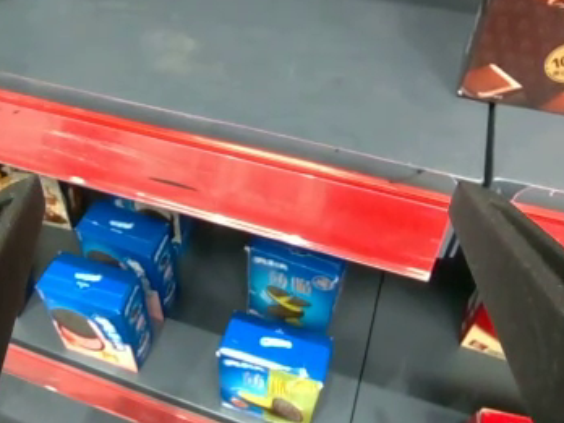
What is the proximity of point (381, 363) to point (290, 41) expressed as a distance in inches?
17.23

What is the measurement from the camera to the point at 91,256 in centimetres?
57.4

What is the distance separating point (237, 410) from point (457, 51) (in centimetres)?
43.2

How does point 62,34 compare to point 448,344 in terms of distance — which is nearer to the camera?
point 62,34

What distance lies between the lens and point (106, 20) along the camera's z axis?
1.025 feet

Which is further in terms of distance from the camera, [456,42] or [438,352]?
[438,352]

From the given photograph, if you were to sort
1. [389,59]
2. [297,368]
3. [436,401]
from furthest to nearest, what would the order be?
1. [436,401]
2. [297,368]
3. [389,59]

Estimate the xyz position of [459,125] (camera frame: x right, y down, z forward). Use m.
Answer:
(0.081, -0.040, 0.261)

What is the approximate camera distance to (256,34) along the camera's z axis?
0.308m

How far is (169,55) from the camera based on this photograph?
291 millimetres

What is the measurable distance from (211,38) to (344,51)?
7.6 centimetres

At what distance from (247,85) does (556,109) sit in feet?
0.481

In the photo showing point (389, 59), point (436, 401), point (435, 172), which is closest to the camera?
point (435, 172)

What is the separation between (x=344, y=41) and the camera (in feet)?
1.001

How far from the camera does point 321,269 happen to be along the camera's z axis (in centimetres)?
55.0

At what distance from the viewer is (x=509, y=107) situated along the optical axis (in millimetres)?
268

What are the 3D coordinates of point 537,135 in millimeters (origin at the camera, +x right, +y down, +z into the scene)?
(114, -35, 256)

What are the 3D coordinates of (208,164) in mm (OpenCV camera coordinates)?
(-37, -23, 256)

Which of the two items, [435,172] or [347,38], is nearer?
[435,172]

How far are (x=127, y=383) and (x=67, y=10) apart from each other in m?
0.418

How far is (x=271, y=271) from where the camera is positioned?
1.876 ft

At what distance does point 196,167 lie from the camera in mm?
258

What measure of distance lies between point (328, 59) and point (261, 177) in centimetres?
8.6
